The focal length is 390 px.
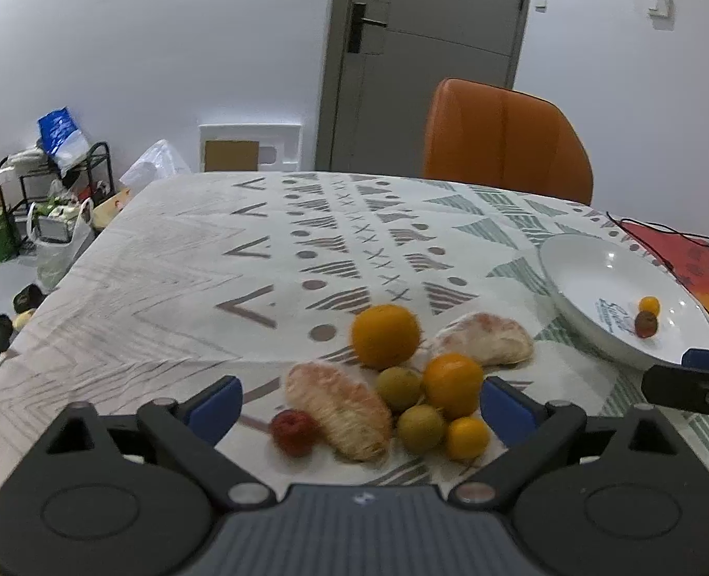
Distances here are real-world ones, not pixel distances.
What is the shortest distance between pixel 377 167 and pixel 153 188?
141.4 cm

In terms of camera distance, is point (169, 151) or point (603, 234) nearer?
point (603, 234)

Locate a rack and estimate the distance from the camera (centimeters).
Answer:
(50,185), 137.4 centimeters

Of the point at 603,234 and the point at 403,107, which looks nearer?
the point at 603,234

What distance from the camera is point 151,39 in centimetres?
123.3

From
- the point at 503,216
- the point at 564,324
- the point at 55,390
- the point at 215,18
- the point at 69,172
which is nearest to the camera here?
the point at 55,390

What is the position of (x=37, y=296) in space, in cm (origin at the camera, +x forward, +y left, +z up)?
(120.3, 132.2, -3.5)

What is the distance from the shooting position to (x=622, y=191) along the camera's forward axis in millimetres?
998

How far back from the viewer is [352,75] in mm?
1485

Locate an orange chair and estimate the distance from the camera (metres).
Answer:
(507, 139), 0.790 metres

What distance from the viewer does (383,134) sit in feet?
5.43

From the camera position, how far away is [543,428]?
0.08 m

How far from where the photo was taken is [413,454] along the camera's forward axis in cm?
18.9

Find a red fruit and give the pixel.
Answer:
(292, 430)

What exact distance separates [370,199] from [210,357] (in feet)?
0.97

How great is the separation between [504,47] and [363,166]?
90.9 cm

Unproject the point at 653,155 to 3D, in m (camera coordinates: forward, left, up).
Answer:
(0.845, -0.890, 0.399)

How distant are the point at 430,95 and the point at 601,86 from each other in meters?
0.78

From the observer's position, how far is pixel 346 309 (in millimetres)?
277

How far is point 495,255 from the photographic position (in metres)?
0.37
